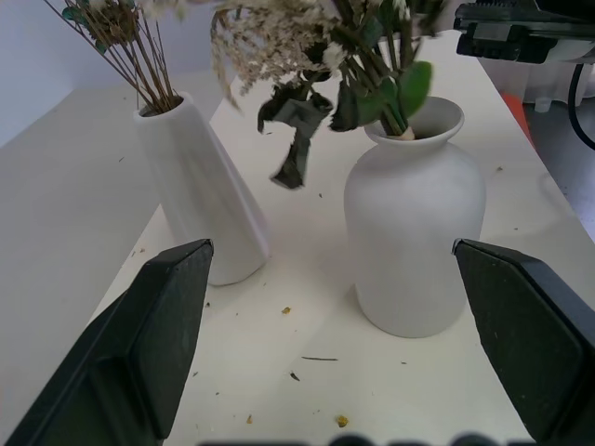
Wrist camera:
**Question:** What's the range from the camera to the squat rounded vase at column 414, row 233? (Unit: centimeters) No need to be exact.
**Answer:** 18 cm.

**Question:** What's the range from the camera to the tall slim vase at column 200, row 190? (Unit: centimeters) No need to be exact.
**Answer:** 25 cm.

**Question:** What's the range from the camera to the surface at column 337, row 39? (Unit: centimeters) No need to be exact.
**Answer:** 14 cm.

**Question:** What's the range from the camera to the surface at column 376, row 124? (Unit: centimeters) No need to be exact.
**Answer:** 18 cm.

**Question:** What's the range from the camera to the surface at column 387, row 299? (Unit: centimeters) No need to be exact.
**Answer:** 21 cm.

**Question:** What's the range from the camera to the surface at column 426, row 382? (Unit: centimeters) No need to be exact.
**Answer:** 21 cm.

**Question:** Give me the depth of the surface at column 344, row 425. (Unit: centimeters) No need to be exact.
**Answer:** 20 cm.

**Question:** Depth of the surface at column 310, row 403 from the viewer? (Unit: centimeters) No need to be exact.
**Answer:** 22 cm.

